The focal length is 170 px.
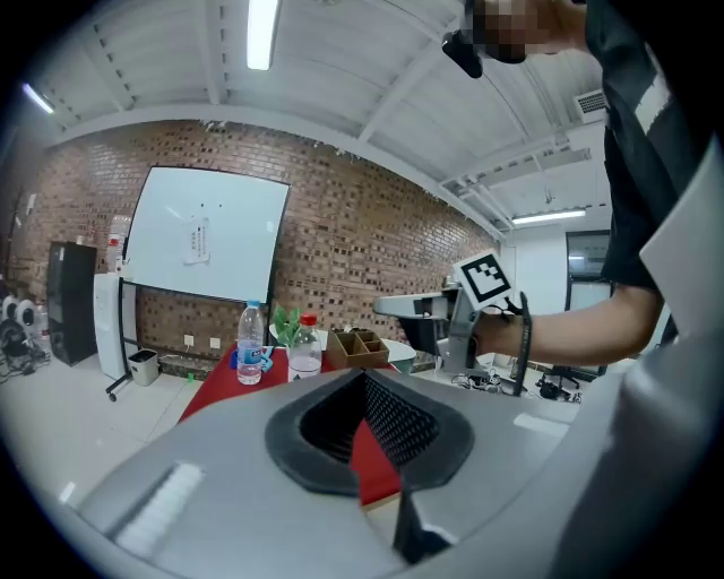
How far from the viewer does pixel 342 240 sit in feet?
5.35

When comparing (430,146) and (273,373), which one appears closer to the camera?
(273,373)

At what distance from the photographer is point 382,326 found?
6.172 ft

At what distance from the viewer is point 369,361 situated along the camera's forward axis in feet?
1.88

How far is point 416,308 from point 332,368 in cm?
48.1

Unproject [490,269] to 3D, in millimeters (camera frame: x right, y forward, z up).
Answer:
(157, 180, 22)

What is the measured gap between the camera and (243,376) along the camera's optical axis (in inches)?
14.37

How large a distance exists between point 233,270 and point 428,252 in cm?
210.1

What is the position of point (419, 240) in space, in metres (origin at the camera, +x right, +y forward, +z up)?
(0.720, 2.058, 0.596)

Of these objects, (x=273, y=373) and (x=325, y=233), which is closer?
(x=273, y=373)

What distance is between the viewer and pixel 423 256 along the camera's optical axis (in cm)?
210.0

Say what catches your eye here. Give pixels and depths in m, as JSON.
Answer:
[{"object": "bottle", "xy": [303, 350], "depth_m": 0.302}]

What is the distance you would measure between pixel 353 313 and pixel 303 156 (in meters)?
1.69

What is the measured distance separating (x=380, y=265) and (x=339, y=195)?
2.781 feet

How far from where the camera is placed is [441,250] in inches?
88.29

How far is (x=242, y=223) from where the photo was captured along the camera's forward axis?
100.3 centimetres

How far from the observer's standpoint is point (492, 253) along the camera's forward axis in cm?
18.4
